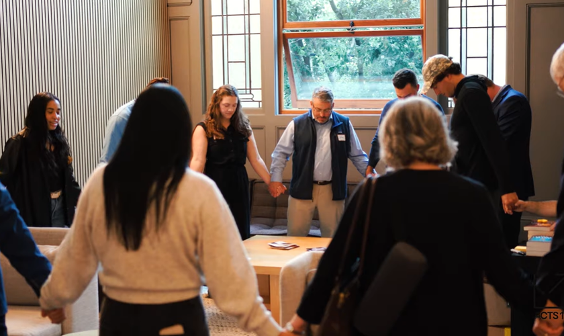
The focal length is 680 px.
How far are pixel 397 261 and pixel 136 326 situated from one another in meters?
0.72

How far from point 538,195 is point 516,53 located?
1410mm

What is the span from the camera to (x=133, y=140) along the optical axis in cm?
186

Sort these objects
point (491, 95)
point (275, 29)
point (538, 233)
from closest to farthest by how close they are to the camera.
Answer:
point (538, 233)
point (491, 95)
point (275, 29)

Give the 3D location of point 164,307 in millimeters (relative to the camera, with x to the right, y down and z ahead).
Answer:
(-319, 377, 1850)

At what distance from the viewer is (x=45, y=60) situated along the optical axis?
18.4ft

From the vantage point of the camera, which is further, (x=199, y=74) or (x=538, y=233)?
(x=199, y=74)

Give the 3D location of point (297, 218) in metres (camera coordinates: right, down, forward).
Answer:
(0.13, 0.40, 5.48)

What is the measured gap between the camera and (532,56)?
6590 millimetres

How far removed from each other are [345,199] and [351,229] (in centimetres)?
435

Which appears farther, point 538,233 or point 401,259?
point 538,233

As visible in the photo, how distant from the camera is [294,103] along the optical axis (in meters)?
7.66

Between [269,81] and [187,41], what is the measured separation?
3.44 feet

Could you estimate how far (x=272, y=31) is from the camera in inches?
291

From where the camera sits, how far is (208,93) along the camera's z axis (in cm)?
767

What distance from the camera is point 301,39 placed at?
24.8ft

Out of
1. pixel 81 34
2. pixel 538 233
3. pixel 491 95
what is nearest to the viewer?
pixel 538 233

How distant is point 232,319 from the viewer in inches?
189

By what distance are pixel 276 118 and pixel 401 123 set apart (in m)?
5.60

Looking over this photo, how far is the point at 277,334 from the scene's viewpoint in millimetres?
1952

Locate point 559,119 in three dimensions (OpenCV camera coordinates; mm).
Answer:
(2672, -468, 6578)

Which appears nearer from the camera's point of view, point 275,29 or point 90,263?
point 90,263

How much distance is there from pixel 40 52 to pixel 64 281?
4.00 meters
